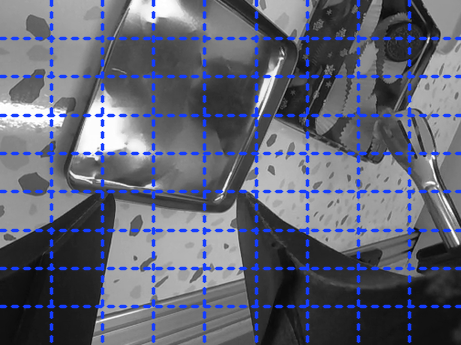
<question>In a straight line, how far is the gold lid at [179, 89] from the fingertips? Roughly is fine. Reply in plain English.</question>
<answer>Measured at the fingertips, my distance to the gold lid at [179, 89] is 0.15 meters.</answer>
